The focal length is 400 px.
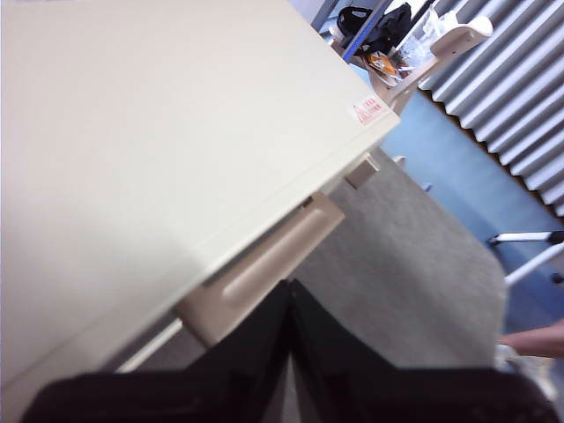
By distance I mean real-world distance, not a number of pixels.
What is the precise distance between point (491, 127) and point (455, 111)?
0.27 metres

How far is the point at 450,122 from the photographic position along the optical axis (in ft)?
9.99

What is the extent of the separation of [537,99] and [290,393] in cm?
286.9

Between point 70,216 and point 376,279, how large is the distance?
0.44 meters

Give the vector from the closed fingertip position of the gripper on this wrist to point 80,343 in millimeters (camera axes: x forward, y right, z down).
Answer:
(18, -74, 16)

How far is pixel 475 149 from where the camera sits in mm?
3008

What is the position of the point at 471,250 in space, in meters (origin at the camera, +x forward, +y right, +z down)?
(0.699, 0.317, 0.067)

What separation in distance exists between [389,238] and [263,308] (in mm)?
521

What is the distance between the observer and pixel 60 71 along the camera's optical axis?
0.20 meters

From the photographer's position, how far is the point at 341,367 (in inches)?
3.06

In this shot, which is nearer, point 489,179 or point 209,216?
point 209,216

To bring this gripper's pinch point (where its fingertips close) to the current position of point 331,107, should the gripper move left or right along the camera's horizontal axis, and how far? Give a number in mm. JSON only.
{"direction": "right", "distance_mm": 33}

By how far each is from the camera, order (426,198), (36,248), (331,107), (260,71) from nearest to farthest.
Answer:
1. (36,248)
2. (260,71)
3. (331,107)
4. (426,198)

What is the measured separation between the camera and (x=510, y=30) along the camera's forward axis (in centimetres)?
241.9

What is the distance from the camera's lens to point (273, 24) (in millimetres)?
340

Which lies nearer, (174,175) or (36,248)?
(36,248)

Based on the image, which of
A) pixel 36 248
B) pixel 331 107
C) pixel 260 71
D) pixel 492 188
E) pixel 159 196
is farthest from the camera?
pixel 492 188

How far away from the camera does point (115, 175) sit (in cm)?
18.4

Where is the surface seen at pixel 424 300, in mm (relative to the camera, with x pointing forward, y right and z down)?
(565, 191, 125)

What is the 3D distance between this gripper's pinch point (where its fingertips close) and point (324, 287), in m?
0.37

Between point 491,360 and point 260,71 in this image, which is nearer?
point 260,71

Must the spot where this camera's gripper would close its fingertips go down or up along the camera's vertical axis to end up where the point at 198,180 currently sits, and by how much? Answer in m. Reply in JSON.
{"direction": "up", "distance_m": 0.046}

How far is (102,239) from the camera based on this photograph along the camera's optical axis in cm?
16.4

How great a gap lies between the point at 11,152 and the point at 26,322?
7.3cm

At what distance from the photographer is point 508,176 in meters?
3.03

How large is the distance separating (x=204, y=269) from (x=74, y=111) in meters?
0.10

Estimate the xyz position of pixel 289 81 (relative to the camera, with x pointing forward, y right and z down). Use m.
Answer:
(0.303, 0.001, -0.099)
